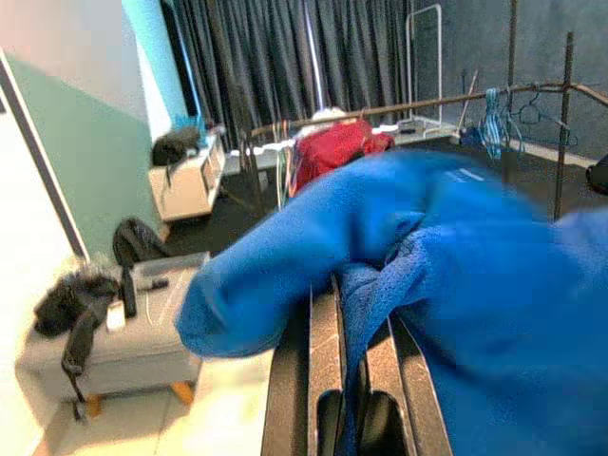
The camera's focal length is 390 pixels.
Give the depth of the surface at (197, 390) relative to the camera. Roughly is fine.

124 centimetres.

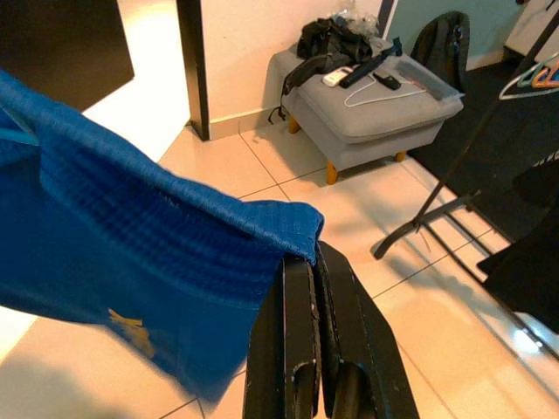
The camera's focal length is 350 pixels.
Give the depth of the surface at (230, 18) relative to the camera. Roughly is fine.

106 centimetres.

